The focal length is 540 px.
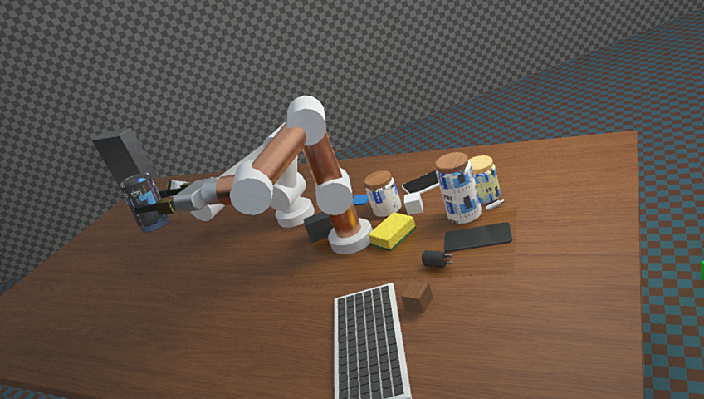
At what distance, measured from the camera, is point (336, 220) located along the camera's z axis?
1.28m

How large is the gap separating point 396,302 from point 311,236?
368 mm

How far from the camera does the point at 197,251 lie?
1.55 meters

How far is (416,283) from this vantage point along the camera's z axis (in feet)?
3.51

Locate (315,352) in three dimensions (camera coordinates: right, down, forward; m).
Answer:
(-0.072, 0.297, 1.046)

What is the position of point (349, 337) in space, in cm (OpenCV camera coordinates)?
(-0.4, 26.2, 102.8)

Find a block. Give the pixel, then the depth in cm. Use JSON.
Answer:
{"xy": [417, 297], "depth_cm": 103.3}

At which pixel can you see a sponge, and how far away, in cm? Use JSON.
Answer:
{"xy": [392, 231], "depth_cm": 125.9}

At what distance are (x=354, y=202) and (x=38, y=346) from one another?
89.9 cm

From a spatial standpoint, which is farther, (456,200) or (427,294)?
(456,200)

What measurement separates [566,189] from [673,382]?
2.878 feet

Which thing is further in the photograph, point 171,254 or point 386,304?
point 171,254

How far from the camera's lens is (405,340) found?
99.9 cm

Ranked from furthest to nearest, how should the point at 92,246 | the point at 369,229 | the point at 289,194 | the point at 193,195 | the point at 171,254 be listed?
the point at 92,246, the point at 171,254, the point at 289,194, the point at 369,229, the point at 193,195

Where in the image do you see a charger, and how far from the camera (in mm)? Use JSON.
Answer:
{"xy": [435, 258], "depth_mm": 1131}

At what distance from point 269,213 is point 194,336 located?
1.626ft

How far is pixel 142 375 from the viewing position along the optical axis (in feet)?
3.79

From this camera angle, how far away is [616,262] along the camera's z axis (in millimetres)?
1000

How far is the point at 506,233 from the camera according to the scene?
116.3 centimetres

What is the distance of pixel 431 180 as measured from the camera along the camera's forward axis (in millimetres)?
1460
